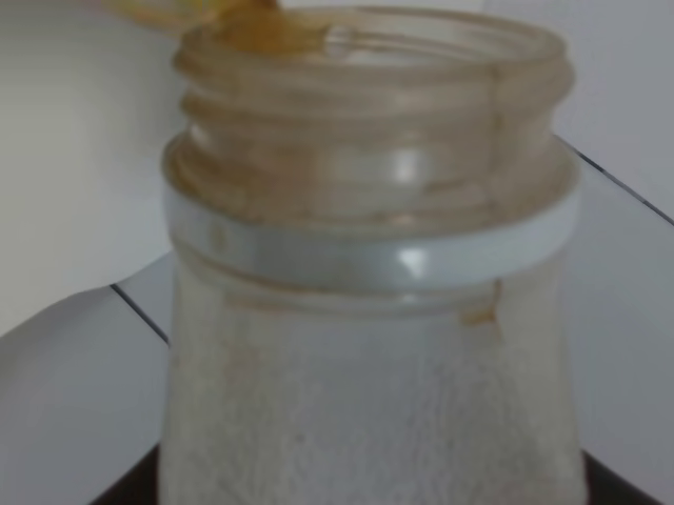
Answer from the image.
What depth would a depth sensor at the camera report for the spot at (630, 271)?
49.1cm

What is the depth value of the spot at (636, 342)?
45.9cm

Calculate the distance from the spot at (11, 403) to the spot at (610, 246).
42.7cm

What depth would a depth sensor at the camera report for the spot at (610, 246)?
49.8cm

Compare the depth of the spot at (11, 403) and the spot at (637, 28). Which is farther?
The spot at (637, 28)

